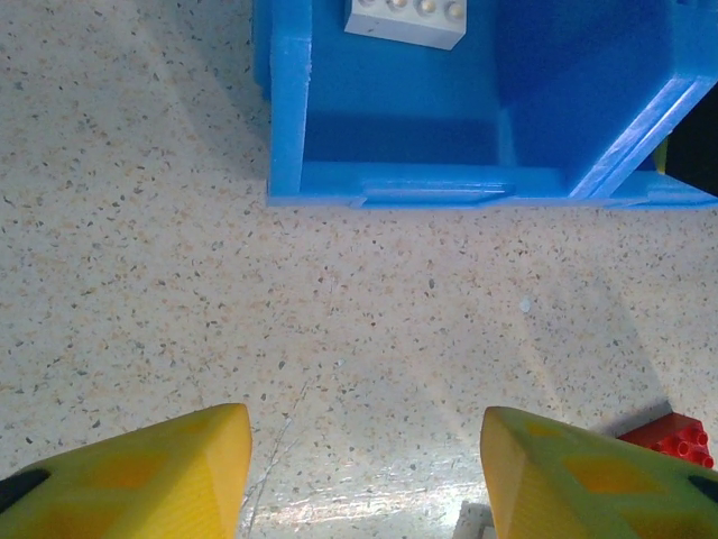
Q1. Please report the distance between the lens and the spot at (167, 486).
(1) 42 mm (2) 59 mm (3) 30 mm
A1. (2)

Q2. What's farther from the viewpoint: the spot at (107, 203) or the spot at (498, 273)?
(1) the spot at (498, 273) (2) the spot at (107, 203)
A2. (1)

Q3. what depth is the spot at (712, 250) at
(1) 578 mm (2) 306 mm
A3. (2)

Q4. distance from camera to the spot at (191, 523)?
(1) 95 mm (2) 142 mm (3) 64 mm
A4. (3)

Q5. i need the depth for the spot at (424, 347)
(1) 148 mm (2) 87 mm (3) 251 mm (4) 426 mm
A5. (3)

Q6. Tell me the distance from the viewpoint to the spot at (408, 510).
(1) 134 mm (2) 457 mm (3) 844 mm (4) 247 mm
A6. (4)

